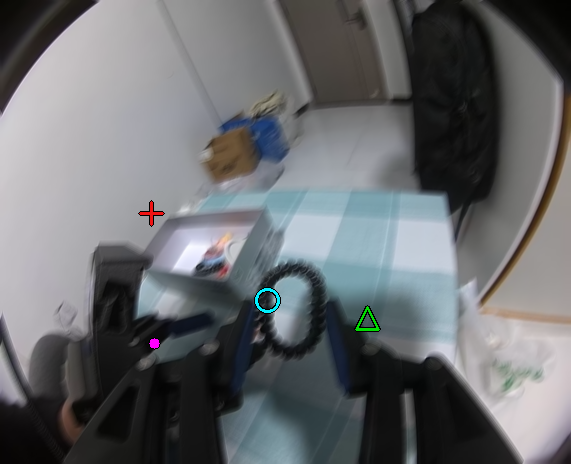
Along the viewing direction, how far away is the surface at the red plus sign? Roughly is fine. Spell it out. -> Ninety-three centimetres.
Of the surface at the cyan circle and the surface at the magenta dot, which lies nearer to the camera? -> The surface at the cyan circle.
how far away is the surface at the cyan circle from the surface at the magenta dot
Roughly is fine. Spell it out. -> Thirteen centimetres.
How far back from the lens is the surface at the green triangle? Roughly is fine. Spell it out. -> Eighteen centimetres.
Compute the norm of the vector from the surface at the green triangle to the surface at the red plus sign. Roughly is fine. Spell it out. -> One hundred ten centimetres.
